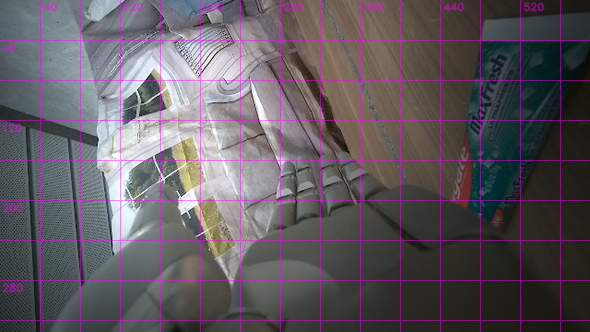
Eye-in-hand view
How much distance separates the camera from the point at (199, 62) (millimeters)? 702mm.
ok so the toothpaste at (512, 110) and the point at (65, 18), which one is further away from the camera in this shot The point at (65, 18).
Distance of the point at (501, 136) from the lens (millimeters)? 138mm.
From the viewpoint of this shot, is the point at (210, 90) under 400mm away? No.
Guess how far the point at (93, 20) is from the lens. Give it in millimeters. 823mm.
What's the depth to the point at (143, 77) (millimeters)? 762mm.
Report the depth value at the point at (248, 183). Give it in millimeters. 600mm.
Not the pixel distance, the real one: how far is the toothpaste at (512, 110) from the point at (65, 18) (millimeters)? 1345mm.
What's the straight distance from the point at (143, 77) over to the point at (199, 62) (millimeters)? 243mm.
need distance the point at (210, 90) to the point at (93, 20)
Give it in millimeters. 598mm.
